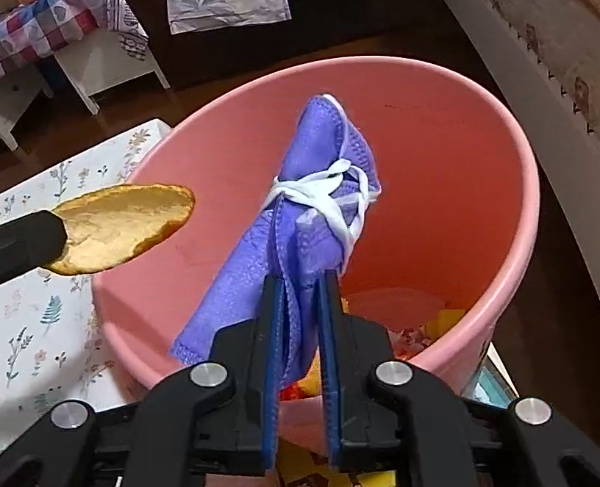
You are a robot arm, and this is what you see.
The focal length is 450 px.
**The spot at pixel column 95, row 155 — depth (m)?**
0.356 m.

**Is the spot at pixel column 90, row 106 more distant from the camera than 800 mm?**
Yes.

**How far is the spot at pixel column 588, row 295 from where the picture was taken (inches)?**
23.4 in.

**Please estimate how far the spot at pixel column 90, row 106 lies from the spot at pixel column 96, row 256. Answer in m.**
1.712 m.

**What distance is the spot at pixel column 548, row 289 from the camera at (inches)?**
24.8 in.

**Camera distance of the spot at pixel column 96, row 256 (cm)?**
16.2 cm.

